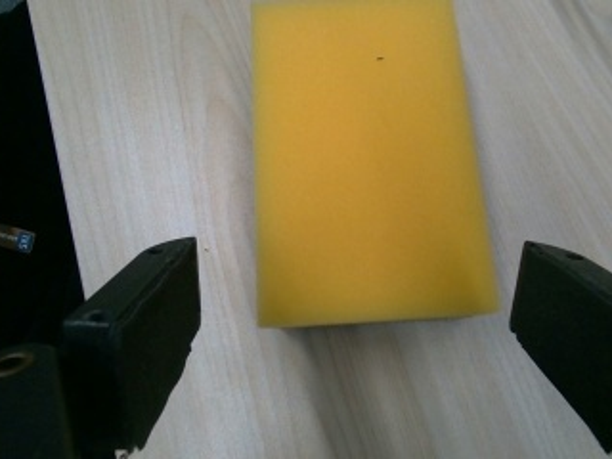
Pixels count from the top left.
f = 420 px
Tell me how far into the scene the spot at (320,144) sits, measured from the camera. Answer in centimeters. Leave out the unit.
13.0
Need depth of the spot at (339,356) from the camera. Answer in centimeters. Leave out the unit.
14.9
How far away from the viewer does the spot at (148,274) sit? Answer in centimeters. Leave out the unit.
7.8
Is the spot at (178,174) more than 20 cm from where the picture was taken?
no
